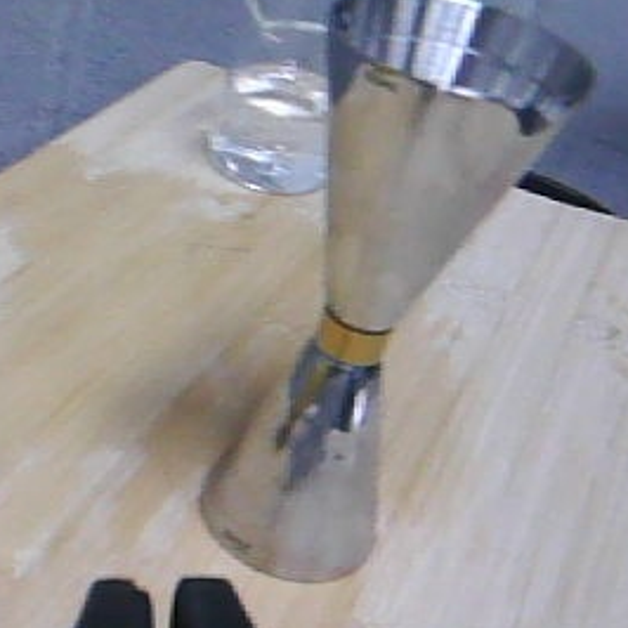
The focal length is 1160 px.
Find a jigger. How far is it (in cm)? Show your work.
Position in the image: (374, 308)
Opposite edges: (225, 546), (483, 2)
Apparent span = sqrt((483 - 225)^2 + (546 - 2)^2) = 602 px
Real span: about 12.3 cm
Distance from the camera = focal length * real span / apparent span = 1160 * 12.3 / 602 = 23.7 cm
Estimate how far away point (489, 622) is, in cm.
25.0
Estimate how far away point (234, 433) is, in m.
0.29
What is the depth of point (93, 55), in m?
0.50
